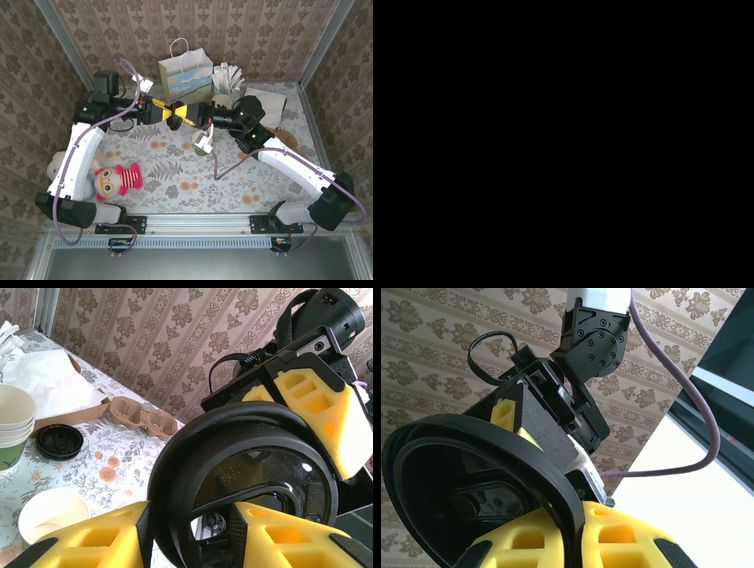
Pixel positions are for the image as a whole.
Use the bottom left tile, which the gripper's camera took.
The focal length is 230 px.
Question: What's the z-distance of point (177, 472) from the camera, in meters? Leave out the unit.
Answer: 0.088

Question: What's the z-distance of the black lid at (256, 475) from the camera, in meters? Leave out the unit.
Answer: 0.089

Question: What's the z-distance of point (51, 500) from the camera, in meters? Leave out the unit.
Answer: 0.346

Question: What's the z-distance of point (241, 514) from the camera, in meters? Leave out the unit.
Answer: 0.077

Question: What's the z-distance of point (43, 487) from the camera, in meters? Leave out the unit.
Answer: 0.439

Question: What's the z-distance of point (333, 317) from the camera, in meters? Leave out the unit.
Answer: 0.193

